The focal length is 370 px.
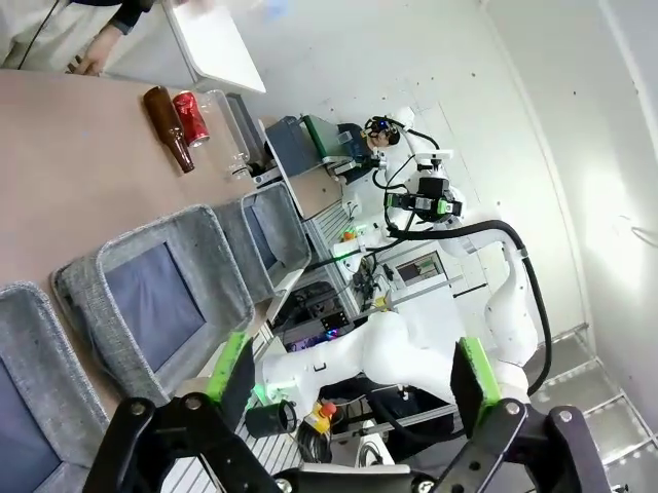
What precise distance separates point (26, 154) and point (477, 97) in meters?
3.963

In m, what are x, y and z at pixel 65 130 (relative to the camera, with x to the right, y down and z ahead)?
(-0.459, -0.228, 0.481)

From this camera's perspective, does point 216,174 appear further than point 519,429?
Yes

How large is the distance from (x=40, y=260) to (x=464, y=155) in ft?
12.676

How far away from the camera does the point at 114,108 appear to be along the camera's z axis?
0.628 m

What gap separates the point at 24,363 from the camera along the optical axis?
285 millimetres

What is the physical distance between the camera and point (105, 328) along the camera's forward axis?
37.6 cm

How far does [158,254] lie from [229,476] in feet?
2.048

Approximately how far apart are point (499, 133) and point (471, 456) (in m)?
4.097

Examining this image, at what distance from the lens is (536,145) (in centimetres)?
346.7

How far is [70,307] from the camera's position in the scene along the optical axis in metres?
0.387

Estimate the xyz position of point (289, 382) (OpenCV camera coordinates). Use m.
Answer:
(-0.105, 0.261, 0.794)

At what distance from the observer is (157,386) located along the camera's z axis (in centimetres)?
39.4

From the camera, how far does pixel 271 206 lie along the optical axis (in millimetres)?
1160

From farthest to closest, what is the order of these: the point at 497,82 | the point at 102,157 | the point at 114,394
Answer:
1. the point at 497,82
2. the point at 102,157
3. the point at 114,394

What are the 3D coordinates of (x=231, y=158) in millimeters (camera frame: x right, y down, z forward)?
(-327, -335, 1097)

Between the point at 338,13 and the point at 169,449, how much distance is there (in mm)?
4179

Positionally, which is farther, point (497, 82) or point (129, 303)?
point (497, 82)

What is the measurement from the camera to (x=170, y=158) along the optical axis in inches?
30.25

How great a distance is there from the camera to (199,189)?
0.848 m

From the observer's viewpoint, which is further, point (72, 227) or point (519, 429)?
point (72, 227)

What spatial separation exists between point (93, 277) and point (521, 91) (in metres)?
4.190

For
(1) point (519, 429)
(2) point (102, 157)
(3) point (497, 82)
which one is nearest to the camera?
(1) point (519, 429)
